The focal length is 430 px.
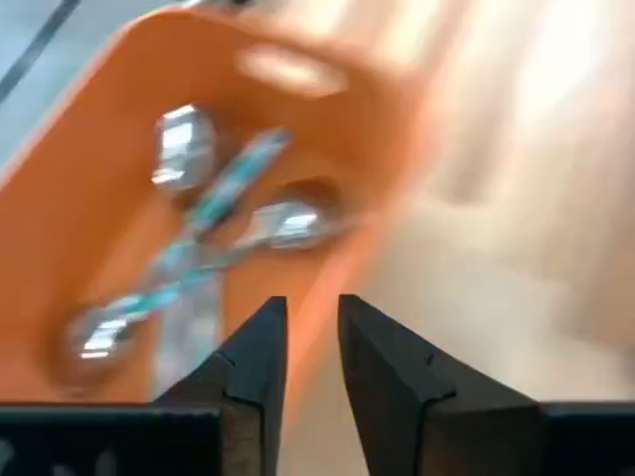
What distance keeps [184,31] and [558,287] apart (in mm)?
211

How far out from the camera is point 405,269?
21.5 centimetres

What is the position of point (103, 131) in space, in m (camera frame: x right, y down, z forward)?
(-0.103, -0.052, 0.198)

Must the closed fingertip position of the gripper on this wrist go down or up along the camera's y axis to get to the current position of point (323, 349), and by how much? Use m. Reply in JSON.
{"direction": "down", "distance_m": 0.033}

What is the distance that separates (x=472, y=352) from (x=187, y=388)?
0.167 m

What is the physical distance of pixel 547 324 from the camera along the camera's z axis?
20.1cm

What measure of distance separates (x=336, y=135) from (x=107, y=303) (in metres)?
0.143

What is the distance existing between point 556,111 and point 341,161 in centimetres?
11.8

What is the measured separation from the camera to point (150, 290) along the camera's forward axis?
0.213m

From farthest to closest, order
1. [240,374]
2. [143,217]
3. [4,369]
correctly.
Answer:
[143,217] > [4,369] > [240,374]

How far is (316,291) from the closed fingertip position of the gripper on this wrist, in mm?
99

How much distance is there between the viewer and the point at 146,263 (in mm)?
221

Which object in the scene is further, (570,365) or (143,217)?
(143,217)

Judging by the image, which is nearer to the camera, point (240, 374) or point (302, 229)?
point (240, 374)

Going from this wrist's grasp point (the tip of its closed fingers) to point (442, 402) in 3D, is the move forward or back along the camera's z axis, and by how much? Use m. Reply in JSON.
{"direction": "back", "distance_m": 0.051}

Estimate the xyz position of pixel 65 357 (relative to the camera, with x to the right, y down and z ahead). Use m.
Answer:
(-0.125, 0.060, 0.201)

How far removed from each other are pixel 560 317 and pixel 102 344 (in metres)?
0.216

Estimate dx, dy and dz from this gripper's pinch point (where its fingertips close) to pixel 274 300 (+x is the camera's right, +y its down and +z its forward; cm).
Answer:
(-1.0, -0.5, -0.9)

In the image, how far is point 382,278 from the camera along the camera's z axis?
0.701 feet

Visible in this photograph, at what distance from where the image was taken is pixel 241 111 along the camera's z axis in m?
0.230

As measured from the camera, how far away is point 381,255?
21.8cm

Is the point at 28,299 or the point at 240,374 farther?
the point at 28,299

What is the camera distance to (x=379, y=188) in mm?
211

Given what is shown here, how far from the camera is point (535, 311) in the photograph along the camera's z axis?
0.666 feet

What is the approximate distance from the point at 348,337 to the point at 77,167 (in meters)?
0.165

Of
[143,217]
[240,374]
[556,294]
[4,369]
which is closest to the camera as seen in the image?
[240,374]

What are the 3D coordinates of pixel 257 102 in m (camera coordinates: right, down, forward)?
(-0.032, -0.071, 0.224)
